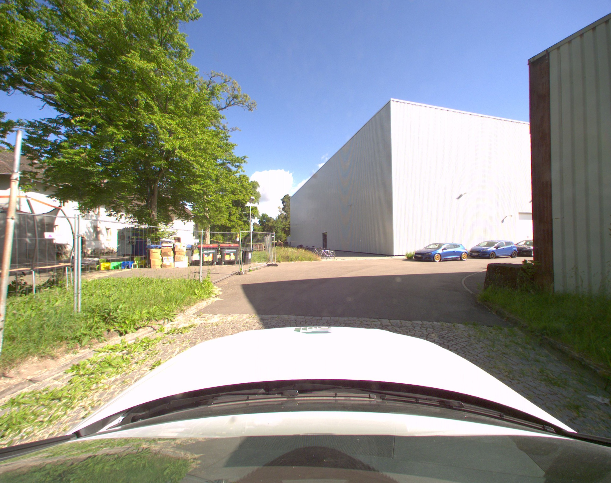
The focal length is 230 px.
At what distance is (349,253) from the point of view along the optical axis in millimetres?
26620

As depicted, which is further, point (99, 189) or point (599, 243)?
point (99, 189)

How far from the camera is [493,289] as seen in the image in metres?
5.66

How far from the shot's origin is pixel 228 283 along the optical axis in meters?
8.71

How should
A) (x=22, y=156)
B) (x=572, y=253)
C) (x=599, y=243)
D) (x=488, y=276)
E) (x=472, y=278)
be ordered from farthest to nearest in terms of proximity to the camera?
(x=472, y=278) → (x=488, y=276) → (x=572, y=253) → (x=599, y=243) → (x=22, y=156)

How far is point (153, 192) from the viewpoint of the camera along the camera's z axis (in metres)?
14.9

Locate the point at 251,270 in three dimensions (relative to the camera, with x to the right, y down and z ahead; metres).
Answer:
(-2.99, 1.53, 11.81)

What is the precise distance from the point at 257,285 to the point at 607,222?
8658mm

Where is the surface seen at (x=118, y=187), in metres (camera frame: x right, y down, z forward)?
(-12.65, -3.43, 15.14)

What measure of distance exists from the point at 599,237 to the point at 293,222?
60.9 metres

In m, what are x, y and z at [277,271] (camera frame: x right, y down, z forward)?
(-1.59, 1.52, 11.19)

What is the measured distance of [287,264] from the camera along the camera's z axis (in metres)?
15.1

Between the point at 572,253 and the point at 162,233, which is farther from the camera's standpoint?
the point at 162,233

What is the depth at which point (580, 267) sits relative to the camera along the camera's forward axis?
185 inches

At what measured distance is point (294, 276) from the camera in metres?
9.55

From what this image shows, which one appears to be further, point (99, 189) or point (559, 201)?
point (99, 189)

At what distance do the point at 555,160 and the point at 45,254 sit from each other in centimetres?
1295

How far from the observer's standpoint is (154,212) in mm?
15272

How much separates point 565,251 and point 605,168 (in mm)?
1701

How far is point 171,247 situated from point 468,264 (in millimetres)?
19002

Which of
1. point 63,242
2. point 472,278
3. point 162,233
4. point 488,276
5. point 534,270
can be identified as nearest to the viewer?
point 534,270

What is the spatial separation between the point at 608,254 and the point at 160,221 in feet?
65.2

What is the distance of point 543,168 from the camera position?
17.5ft
